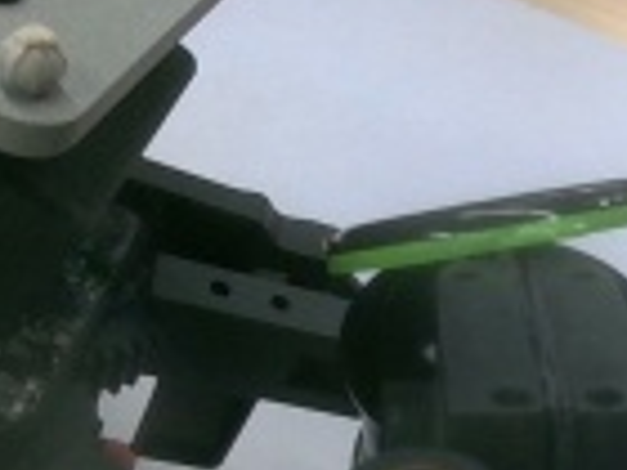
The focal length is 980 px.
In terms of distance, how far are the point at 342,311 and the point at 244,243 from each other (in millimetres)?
19

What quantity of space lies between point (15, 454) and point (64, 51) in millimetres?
55

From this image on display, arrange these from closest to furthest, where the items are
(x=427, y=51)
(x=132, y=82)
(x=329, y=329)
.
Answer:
(x=132, y=82)
(x=329, y=329)
(x=427, y=51)

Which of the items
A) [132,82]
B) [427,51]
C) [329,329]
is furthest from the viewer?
[427,51]

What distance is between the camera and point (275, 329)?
0.153 m

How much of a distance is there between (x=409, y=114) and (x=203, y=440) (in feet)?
0.660

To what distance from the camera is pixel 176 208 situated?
15.7 cm

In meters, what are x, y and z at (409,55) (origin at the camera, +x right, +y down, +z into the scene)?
(0.039, -0.071, 0.388)

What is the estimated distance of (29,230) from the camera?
0.100 metres

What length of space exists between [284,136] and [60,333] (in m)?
0.226

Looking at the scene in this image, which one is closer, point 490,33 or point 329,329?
point 329,329

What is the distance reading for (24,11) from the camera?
92 millimetres

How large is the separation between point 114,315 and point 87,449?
0.076 feet

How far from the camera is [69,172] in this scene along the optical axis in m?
0.102

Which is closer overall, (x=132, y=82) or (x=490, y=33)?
(x=132, y=82)

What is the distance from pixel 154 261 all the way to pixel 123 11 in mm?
64

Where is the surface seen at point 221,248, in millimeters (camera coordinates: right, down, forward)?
(-14, 2, 161)

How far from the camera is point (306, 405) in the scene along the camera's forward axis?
0.165m

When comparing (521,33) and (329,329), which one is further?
(521,33)

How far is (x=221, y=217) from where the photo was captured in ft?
0.520

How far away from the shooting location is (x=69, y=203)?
0.101m

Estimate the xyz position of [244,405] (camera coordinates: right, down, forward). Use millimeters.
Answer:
(-12, 30, 175)

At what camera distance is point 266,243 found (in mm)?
161
